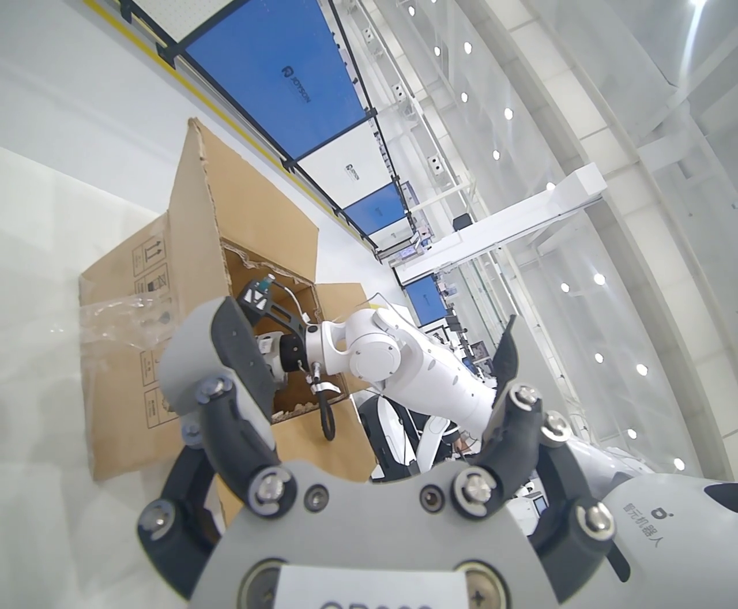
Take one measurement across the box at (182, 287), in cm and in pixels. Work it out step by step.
Actual span ~ 36.3 cm
Opposite edges: (82, 370), (289, 200)
Apparent span = sqrt((289 - 82)**2 + (370 - 200)**2) = 268 px
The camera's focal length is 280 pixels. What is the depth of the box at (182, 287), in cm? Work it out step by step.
Depth = focal length * actual span / apparent span = 280 * 36.3 / 268 = 37.9 cm
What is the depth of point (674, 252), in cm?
549.6
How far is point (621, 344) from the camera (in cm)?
731.2
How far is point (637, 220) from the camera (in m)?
5.704
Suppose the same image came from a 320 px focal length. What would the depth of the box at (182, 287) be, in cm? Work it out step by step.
Depth = focal length * actual span / apparent span = 320 * 36.3 / 268 = 43.3 cm
